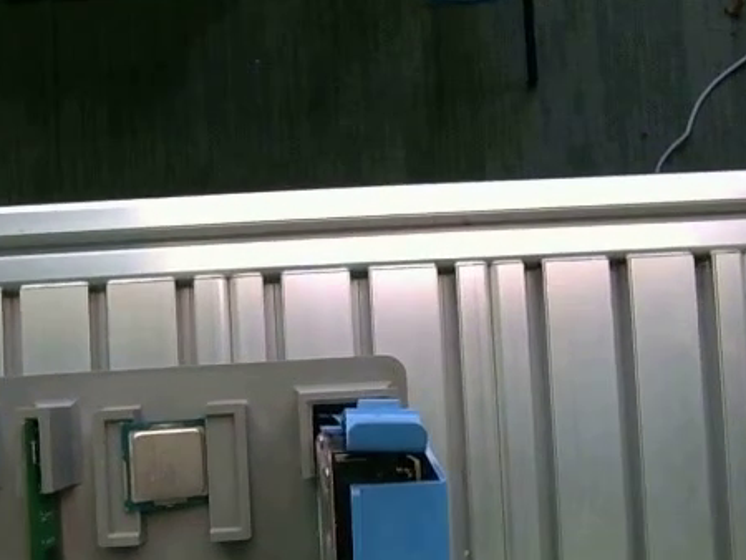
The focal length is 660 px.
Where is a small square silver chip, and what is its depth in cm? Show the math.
Pixel: (166, 456)
Endpoints: (130, 464), (204, 464)
Span in pixels = 204 - 130 = 74 px
Actual span ~ 3.1 cm
Depth = focal length * actual span / span in pixels = 660 * 3.1 / 74 = 27.6 cm
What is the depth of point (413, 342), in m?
0.29
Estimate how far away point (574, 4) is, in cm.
114.1
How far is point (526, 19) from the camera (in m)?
1.07
